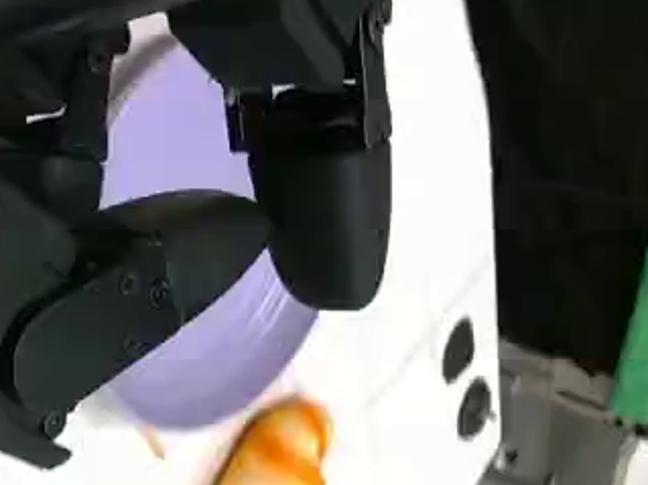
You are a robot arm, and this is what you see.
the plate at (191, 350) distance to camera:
39.1 centimeters.
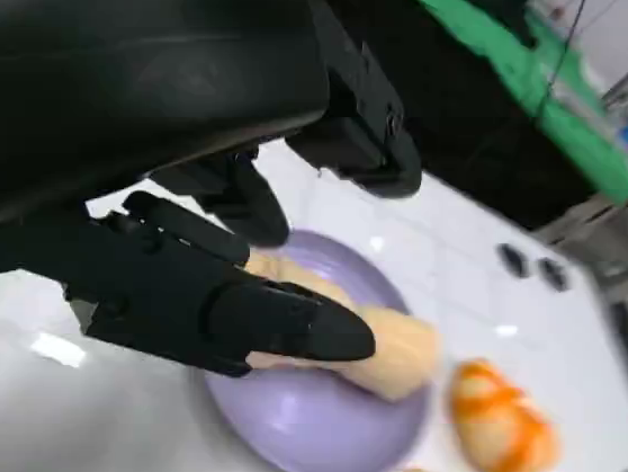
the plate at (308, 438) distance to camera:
29.3 centimeters.
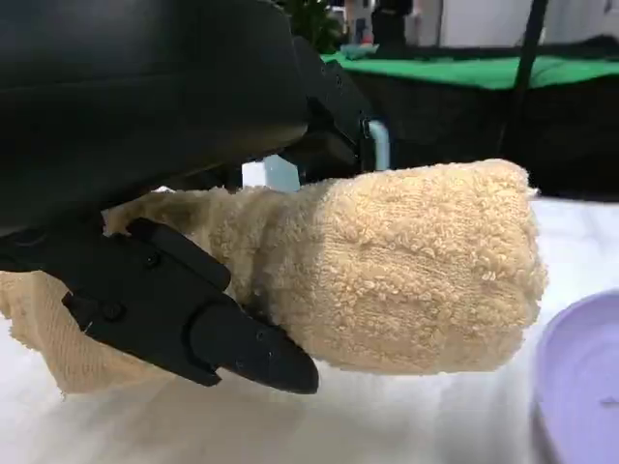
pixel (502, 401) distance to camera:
16.8 centimeters.
